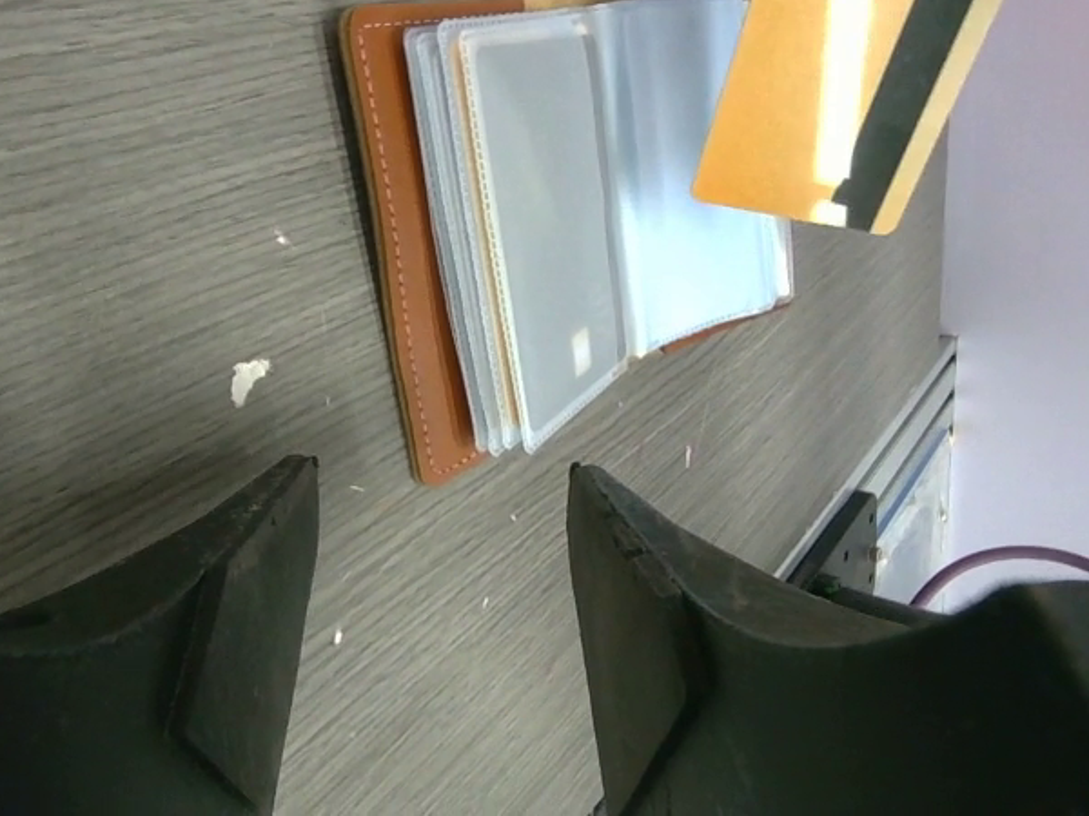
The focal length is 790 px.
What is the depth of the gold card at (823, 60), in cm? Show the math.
Physical span ≈ 5.2 cm
Edges: (742, 35), (953, 101)
Apparent span = sqrt((953 - 742)^2 + (101 - 35)^2) = 221 px
Depth = focal length * physical span / apparent span = 790 * 5.2 / 221 = 18.6 cm
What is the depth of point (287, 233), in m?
0.150
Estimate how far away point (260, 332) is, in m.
0.148
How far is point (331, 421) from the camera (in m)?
0.163
